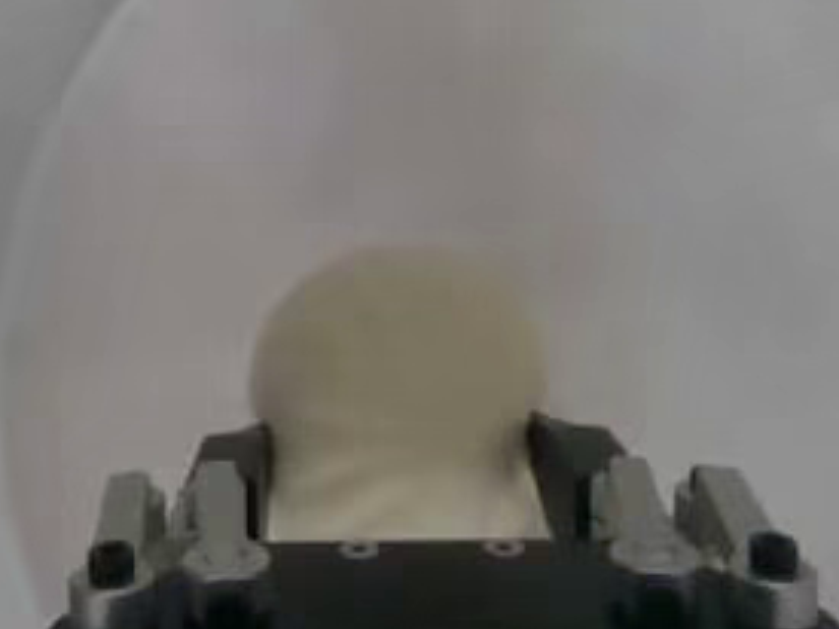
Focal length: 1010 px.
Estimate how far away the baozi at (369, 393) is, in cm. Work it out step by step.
Physical size ~ 7.0 cm
Opposite edges: (251, 393), (544, 393)
Size in the image = 544 - 251 = 293 px
Distance = focal length * physical size / size in the image = 1010 * 7.0 / 293 = 24.1 cm
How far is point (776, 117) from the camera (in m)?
0.318
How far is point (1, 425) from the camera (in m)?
0.252
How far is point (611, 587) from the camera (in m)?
0.153
